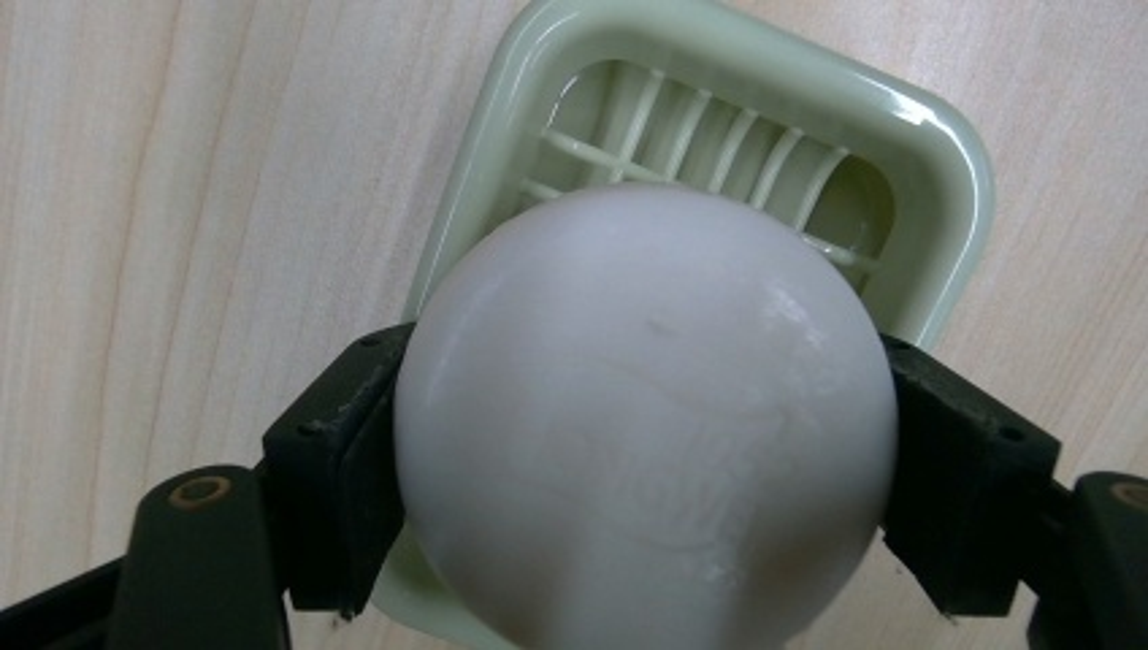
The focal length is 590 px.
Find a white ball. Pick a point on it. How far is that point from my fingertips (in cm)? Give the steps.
Where the fingertips would meet: pixel (624, 364), depth ≈ 11.4 cm
White ball: pixel (648, 407), depth ≈ 6.6 cm
Forward = object depth − fingertip depth = 6.6 − 11.4 = -4.8 cm
Right of the fingertips ≈ -0.1 cm
Down from the fingertips ≈ 0.2 cm
Total distance = √(forward² + right² + down²) = √((-4.8)² + (-0.1)² + 0.2²) = 4.8 cm
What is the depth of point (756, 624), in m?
0.070
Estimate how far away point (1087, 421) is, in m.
0.134
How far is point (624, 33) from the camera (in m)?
0.094
